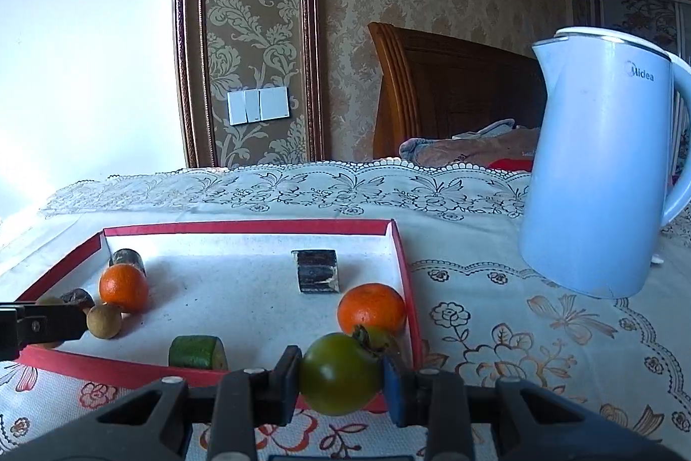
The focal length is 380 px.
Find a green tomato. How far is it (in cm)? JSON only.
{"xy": [339, 372], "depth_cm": 12.2}
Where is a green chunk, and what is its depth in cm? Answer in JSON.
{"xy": [194, 352], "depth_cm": 19.2}
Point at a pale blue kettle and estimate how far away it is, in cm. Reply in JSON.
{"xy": [598, 204], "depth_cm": 25.6}
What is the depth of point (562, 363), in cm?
21.1
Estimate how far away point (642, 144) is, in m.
0.219
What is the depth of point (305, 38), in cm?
92.7
